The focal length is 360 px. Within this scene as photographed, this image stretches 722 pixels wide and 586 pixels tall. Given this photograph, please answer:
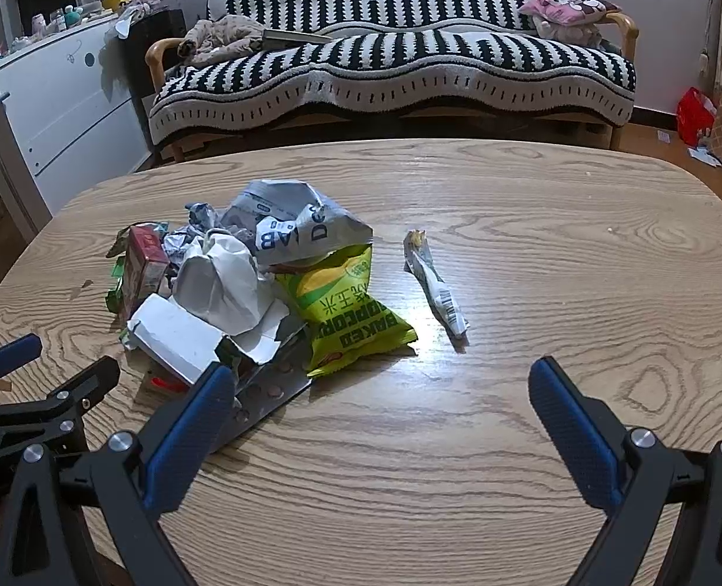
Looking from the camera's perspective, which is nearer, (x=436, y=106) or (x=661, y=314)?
(x=661, y=314)

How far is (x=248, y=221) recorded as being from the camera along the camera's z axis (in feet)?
0.86

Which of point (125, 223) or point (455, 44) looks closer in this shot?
point (125, 223)

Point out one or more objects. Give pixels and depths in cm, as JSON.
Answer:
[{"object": "table", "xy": [616, 291], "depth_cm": 25.8}]

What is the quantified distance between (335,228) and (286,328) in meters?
0.08

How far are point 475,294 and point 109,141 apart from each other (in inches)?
67.15

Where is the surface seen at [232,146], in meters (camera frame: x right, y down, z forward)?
(-0.436, -0.481, 1.084)

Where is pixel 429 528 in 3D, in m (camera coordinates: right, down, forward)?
(0.037, 0.135, 0.171)

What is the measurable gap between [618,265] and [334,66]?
91.5 cm

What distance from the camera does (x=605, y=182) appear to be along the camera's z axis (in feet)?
1.20

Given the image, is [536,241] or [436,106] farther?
[436,106]

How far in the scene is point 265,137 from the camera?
1046mm

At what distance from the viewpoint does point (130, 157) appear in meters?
1.41

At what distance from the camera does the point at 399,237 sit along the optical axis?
337mm

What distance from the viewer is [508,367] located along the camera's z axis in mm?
233

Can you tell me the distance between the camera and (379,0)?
1095 mm

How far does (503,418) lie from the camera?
21.0 cm

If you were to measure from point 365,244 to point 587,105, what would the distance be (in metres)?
1.04
